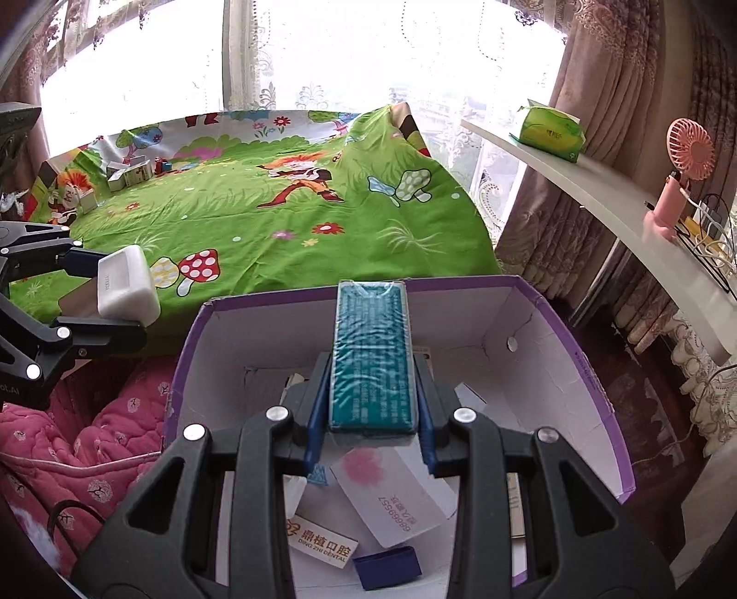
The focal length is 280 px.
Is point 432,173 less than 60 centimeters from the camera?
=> yes
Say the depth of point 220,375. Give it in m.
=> About 0.22 meters from the camera.
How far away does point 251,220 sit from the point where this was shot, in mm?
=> Roughly 330 millimeters.
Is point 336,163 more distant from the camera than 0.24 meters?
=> yes
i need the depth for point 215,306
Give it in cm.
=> Estimated at 21 centimeters.
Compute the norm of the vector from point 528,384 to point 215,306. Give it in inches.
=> I get 12 inches.
